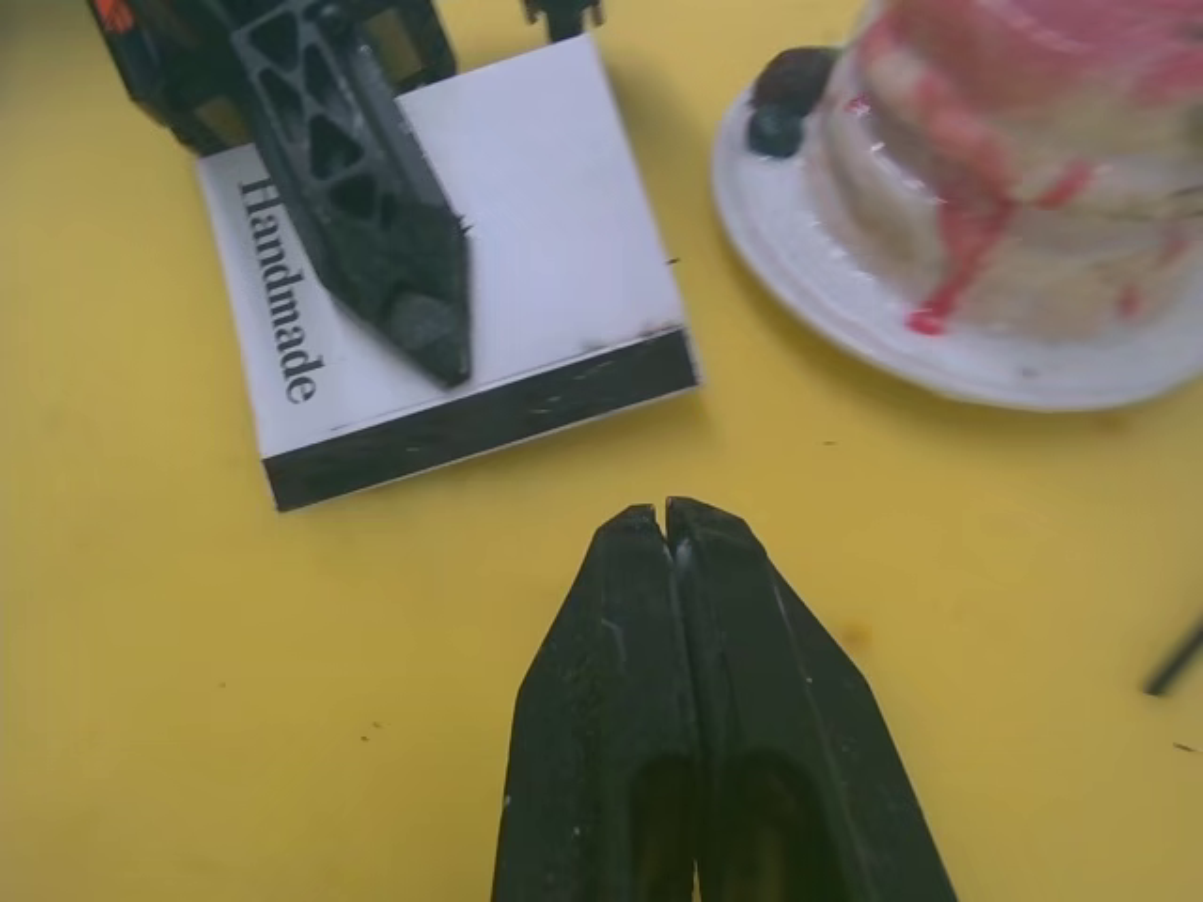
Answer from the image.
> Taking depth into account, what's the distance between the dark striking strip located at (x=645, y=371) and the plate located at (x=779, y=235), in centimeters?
5.0 centimeters.
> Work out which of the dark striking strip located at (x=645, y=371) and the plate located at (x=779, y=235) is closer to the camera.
The dark striking strip.
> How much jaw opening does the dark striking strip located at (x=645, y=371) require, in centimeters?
1.0 centimeters.
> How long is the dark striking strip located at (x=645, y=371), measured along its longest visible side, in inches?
3.1 inches.
